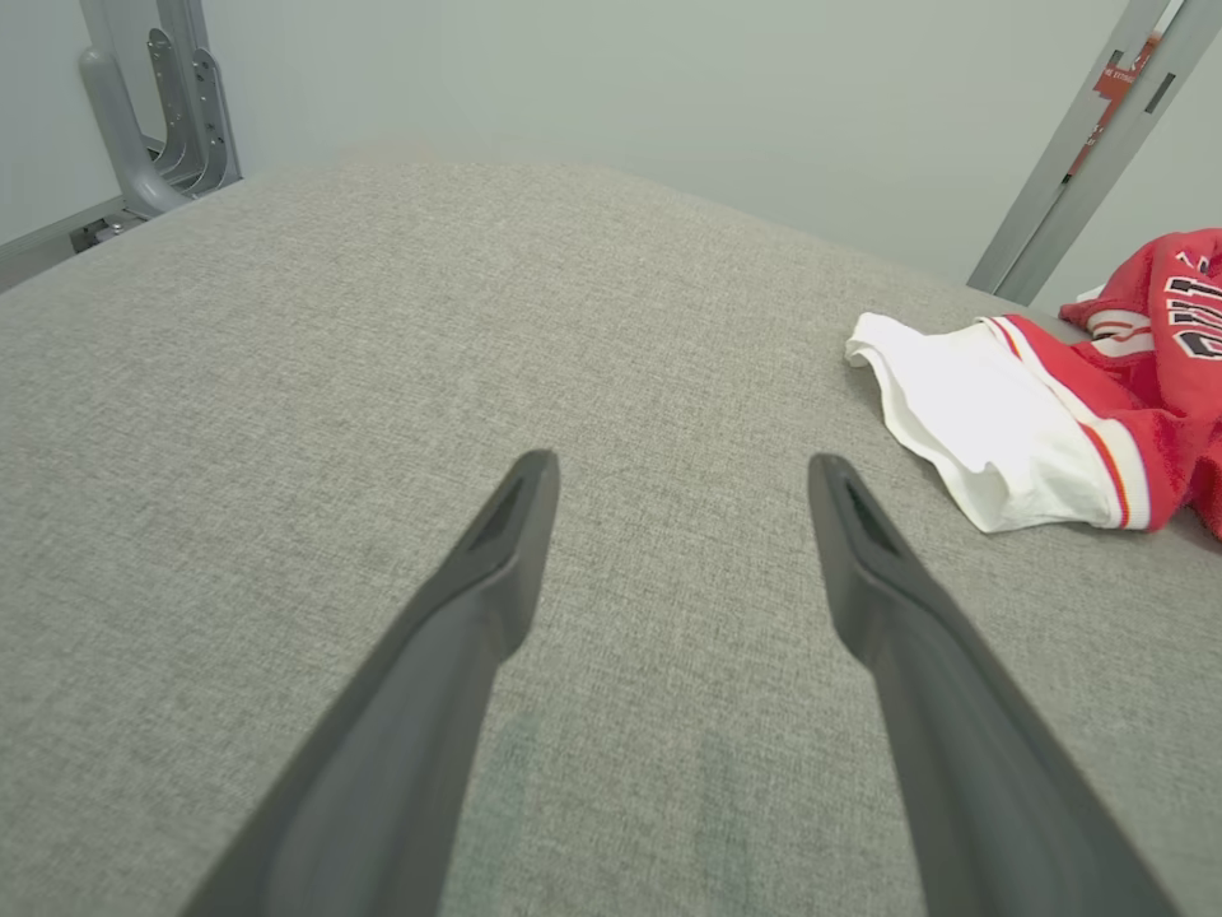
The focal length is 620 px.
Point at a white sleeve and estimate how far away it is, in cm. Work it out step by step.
Position in the image: (976, 418)
Endpoints: (884, 316), (1070, 520)
Apparent size = √((1070 − 884)² + (520 − 316)²) = 276 px
Actual size ≈ 11.1 cm
Distance = focal length × actual size / apparent size = 620 × 11.1 / 276 = 24.9 cm
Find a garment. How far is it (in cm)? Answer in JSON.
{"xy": [1198, 412], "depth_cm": 22.3}
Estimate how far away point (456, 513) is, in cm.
18.4
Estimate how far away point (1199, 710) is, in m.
0.185
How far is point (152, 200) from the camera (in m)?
0.743
